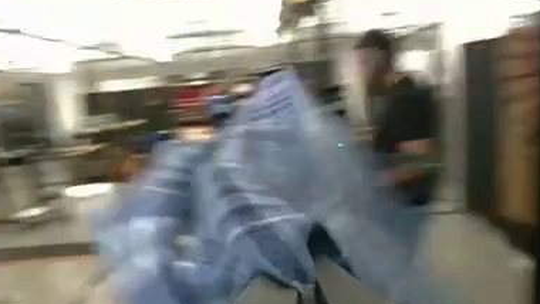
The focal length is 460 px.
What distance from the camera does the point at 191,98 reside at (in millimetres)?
5214

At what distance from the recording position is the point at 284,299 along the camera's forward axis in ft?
0.250

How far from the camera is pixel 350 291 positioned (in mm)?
80

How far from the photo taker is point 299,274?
89mm
